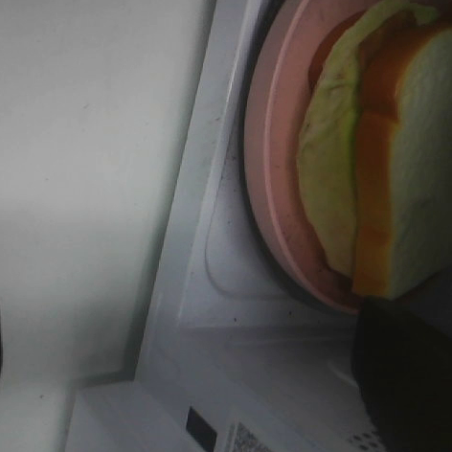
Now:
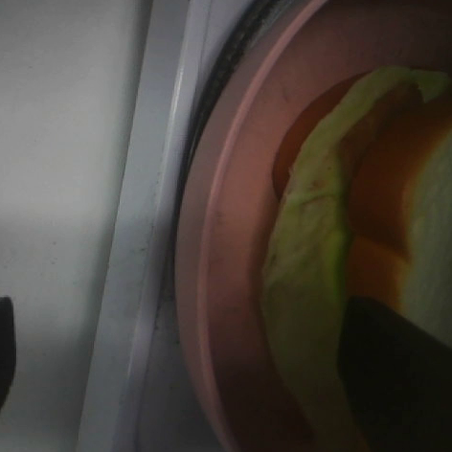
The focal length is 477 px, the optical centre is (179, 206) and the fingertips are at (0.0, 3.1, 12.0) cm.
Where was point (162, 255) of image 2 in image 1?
[230, 126]
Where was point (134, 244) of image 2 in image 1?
[210, 117]
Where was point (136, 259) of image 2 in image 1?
[211, 126]
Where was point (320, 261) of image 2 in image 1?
[338, 131]
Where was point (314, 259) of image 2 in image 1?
[334, 130]
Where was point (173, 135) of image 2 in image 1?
[244, 37]
